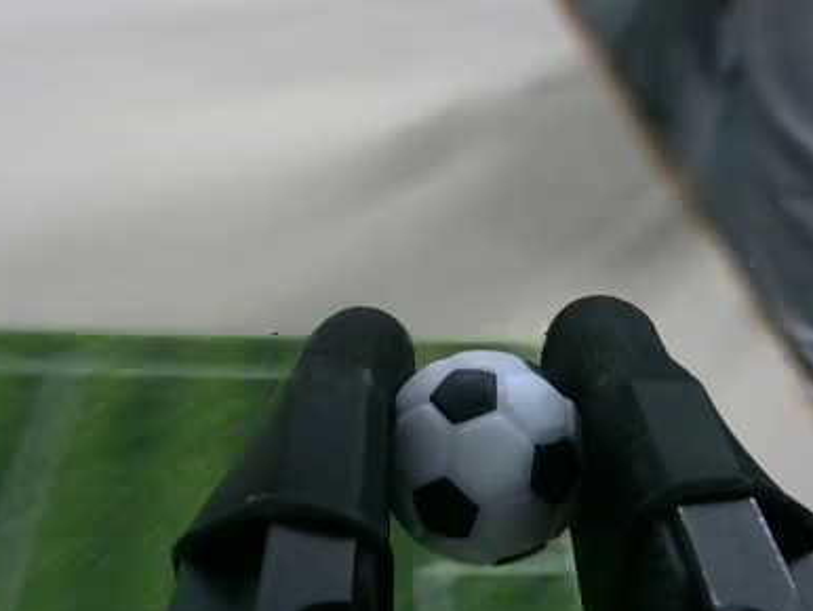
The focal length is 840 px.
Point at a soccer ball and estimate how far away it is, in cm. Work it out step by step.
Location: (485, 454)
Edge pixels: (487, 350), (487, 565)
Apparent size = 565 - 350 = 215 px
True size ≈ 2.1 cm
Depth = focal length * true size / apparent size = 840 * 2.1 / 215 = 8.2 cm
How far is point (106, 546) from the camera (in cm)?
15.0
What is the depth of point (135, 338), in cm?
19.4
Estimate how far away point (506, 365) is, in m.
0.084
